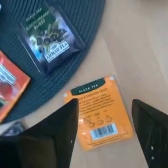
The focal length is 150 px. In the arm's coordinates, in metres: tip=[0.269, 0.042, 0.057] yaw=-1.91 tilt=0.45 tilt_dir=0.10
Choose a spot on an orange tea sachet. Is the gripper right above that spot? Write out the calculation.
Orange tea sachet: at (99, 112)
Spot straight below the gripper: (113, 102)
Gap right in the picture ≈ -0.015 m
Gap up in the picture ≈ -0.011 m
Picture right, in the arm's axes = (cos(yaw), sin(yaw)) = (cos(-1.91), sin(-1.91)) = (-0.333, -0.943)
Picture up, in the arm's axes = (-sin(yaw), cos(yaw)) = (0.943, -0.333)
Move = gap right × picture right + gap up × picture up = -0.015 × (-0.333, -0.943) + (-0.011) × (0.943, -0.333) = (-0.005, 0.018) m
New position = tip + move = (0.269, 0.042) + (-0.005, 0.018) = (0.264, 0.060) m
Distance to move = √((-0.005)² + 0.018²) = 0.019 m
Lined up (within 0.02 m)? 0.019 < 0.02, so yes
